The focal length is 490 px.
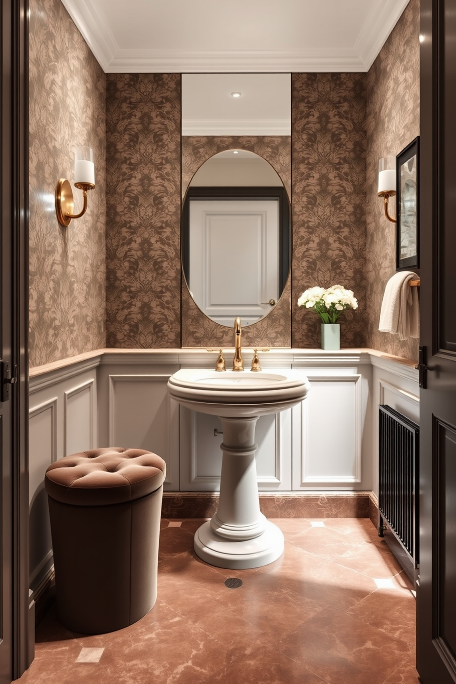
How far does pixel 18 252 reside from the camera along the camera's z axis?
146 centimetres

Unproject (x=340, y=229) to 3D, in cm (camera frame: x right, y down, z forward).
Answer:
(64, -65, 283)

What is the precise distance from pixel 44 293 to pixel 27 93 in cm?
73

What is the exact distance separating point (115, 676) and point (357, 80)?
118 inches

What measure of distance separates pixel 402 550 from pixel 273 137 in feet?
7.36

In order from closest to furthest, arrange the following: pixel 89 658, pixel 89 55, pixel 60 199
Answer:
pixel 89 658
pixel 60 199
pixel 89 55

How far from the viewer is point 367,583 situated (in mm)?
2053

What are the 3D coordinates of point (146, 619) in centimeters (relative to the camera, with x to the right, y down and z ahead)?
(-29, 101, 180)

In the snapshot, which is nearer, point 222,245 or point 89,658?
point 89,658

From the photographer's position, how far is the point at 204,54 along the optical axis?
2704 mm

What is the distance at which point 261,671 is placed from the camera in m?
1.54

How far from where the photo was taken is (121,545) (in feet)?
5.54

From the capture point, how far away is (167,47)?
2.67m

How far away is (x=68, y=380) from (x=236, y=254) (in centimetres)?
114

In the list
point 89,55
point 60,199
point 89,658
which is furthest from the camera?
point 89,55

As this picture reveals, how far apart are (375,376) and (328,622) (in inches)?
49.9

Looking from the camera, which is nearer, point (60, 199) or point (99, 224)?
point (60, 199)

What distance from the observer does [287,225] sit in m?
2.80

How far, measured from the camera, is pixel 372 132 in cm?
269

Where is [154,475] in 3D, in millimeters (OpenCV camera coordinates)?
(-264, 479, 1776)

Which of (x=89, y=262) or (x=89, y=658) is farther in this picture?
(x=89, y=262)

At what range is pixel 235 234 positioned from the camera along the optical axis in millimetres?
2704

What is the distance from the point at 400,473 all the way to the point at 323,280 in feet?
3.93
